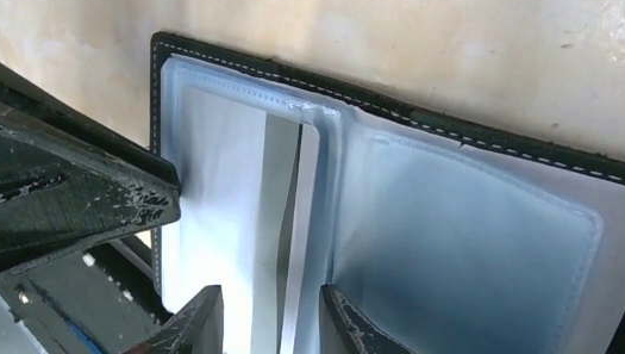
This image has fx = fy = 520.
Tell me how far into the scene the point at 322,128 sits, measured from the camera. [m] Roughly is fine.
approximately 0.13 meters
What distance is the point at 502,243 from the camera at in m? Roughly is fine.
approximately 0.11 meters
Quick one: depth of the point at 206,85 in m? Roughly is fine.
approximately 0.15 meters
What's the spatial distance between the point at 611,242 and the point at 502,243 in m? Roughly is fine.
approximately 0.02 meters
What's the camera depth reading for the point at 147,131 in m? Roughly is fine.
approximately 0.19 meters
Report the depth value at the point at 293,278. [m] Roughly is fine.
approximately 0.15 meters
